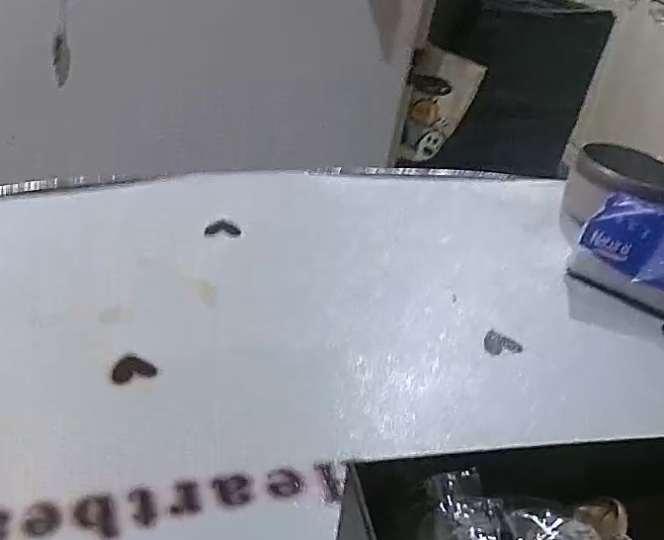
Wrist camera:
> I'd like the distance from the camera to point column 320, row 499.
The camera is 34.3 cm from point column 320, row 499.
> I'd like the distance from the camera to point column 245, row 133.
The camera is 124.6 cm from point column 245, row 133.
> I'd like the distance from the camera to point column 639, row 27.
The camera is 219.6 cm from point column 639, row 27.
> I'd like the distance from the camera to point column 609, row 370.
The camera is 46.5 cm from point column 609, row 370.
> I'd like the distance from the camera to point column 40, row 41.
The camera is 106.8 cm from point column 40, row 41.
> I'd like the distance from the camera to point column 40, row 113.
The camera is 112.3 cm from point column 40, row 113.
